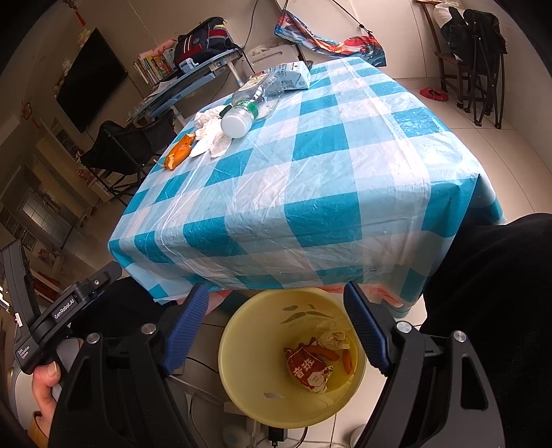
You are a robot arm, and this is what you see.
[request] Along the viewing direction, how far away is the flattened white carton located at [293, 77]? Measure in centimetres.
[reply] Somewhere near 30.3 centimetres.
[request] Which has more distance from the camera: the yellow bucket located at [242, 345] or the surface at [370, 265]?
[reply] It would be the yellow bucket located at [242, 345].
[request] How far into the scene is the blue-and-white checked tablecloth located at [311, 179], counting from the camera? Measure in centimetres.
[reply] Estimated at 16.6 centimetres.
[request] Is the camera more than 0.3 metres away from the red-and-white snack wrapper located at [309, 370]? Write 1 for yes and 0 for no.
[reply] 1
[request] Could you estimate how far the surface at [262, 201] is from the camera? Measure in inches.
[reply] It's 6.9 inches away.
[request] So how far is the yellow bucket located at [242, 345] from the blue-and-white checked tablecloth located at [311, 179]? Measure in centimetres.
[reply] Somewhere around 29.8 centimetres.
